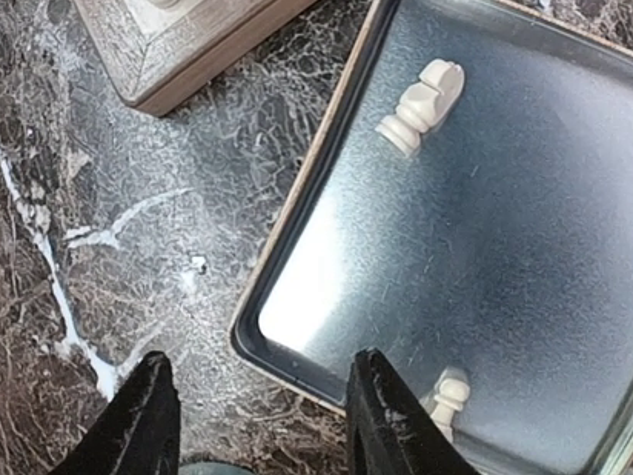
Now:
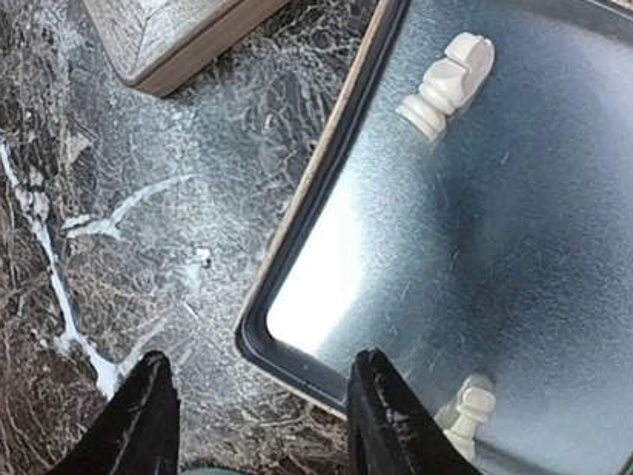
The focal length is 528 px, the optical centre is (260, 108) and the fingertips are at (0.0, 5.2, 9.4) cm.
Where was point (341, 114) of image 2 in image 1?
[326, 133]
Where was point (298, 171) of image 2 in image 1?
[287, 184]
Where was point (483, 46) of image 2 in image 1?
[454, 71]
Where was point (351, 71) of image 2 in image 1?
[334, 93]
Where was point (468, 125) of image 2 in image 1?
[441, 142]
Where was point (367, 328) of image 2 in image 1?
[351, 326]
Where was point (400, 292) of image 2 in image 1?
[380, 293]
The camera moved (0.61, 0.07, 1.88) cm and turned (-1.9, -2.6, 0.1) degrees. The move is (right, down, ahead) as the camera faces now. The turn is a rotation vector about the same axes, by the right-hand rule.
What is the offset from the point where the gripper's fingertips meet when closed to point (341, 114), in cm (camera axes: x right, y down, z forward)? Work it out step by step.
Same point in image 1: (326, 133)
Lens distortion: small
With the camera's turn undone = (326, 133) rotated by (1.9, 2.6, -0.1) degrees = (350, 115)
Shift in x = 350 - 341 = 9 px, too small to triangulate
Depth ≈ 17.9 cm
Right of the camera = (x - centre x) × depth / focal length = (341 - 260) × 17.9 / 528 = 2.7 cm
Down from the camera = (y - centre y) × depth / focal length = (114 - 108) × 17.9 / 528 = 0.2 cm
Offset = (right, down, depth) - fingertips = (2.7, 0.2, 17.9) - (0.0, 5.2, 9.4) = (2.7, -5.0, 8.5) cm
Would closing now pinch that exact spot? no
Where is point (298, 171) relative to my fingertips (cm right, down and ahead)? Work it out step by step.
Same point in image 1: (287, 184)
Lens distortion: too large to triangulate
Depth ≈ 19.2 cm
Right of the camera = (x - centre x) × depth / focal length = (298 - 260) × 19.2 / 528 = 1.4 cm
Down from the camera = (y - centre y) × depth / focal length = (171 - 108) × 19.2 / 528 = 2.3 cm
Offset = (right, down, depth) - fingertips = (1.4, 2.3, 19.2) - (0.0, 5.2, 9.4) = (1.4, -2.9, 9.8) cm
Would closing now pinch that exact spot? no
